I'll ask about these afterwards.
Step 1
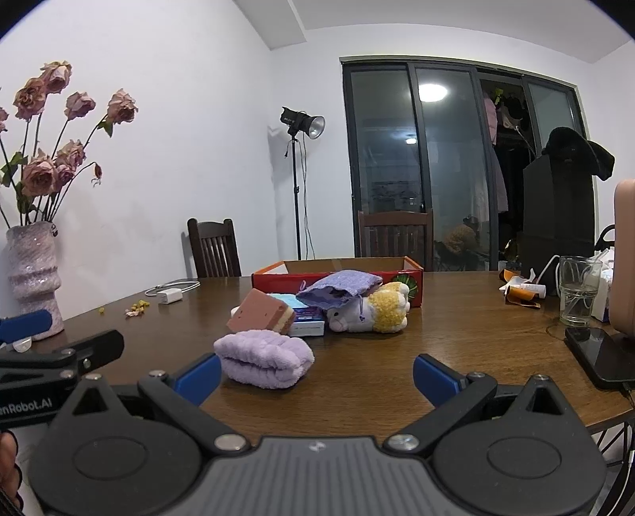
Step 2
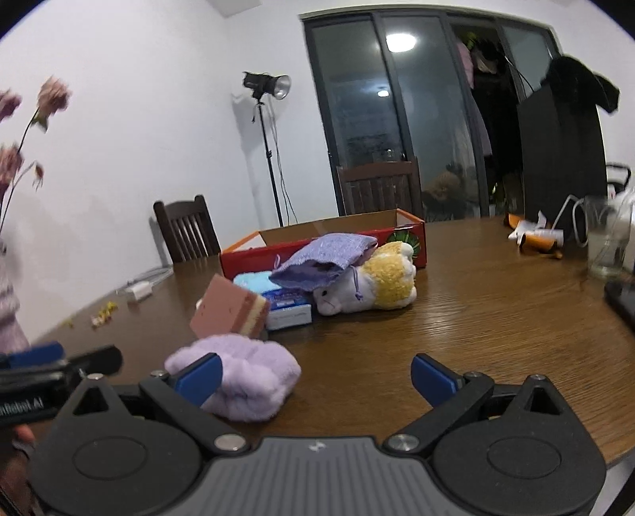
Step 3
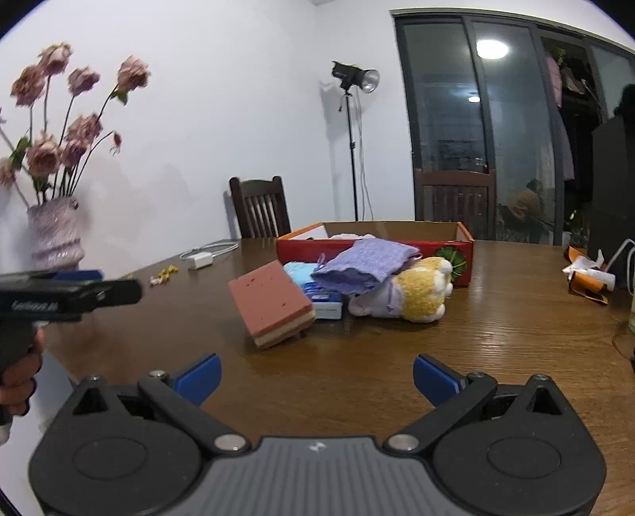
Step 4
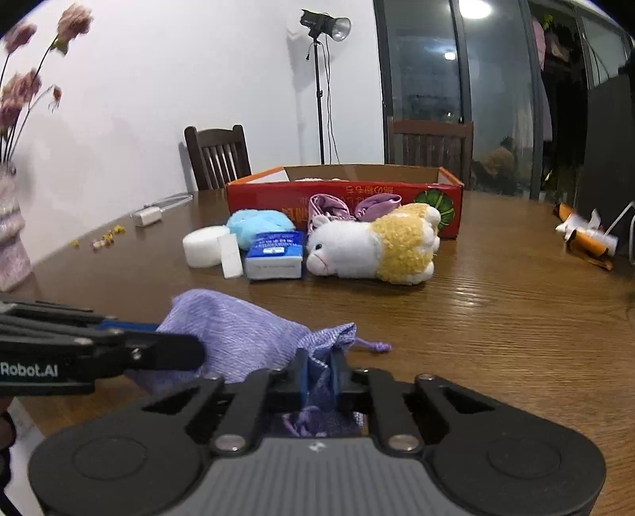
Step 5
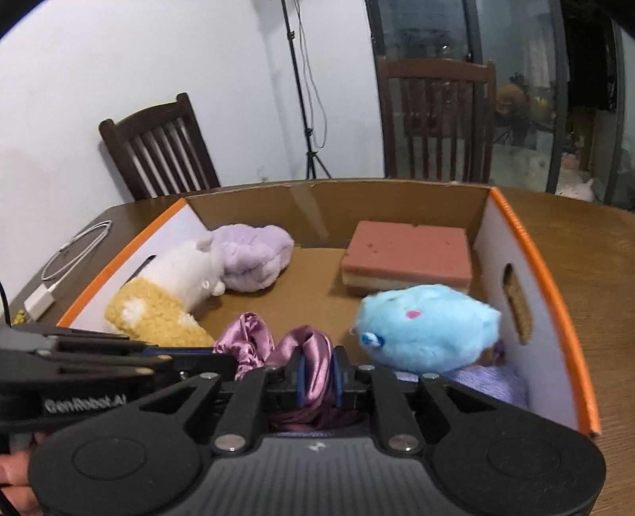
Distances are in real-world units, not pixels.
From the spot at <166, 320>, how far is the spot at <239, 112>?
Approximately 135.0 centimeters.

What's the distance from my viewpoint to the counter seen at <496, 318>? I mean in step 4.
Approximately 20.0 centimeters.

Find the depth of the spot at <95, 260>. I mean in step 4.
Approximately 39.0 centimeters.

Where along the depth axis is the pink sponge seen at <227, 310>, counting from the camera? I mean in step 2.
Approximately 27.0 centimeters.

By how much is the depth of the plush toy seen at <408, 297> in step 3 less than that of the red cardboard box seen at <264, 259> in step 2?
14.7 centimeters.

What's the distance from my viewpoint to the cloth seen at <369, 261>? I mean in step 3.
Approximately 31.5 centimeters.

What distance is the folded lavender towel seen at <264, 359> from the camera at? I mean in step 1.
Approximately 27.6 centimeters.

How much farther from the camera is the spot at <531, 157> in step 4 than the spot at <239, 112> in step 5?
38.7 centimeters.

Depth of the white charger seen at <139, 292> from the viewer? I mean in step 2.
Approximately 56.3 centimeters.

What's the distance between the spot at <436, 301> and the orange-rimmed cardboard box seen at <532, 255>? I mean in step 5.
Approximately 7.2 centimeters.

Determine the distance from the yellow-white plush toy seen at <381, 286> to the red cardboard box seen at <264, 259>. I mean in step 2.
Approximately 21.5 centimeters.

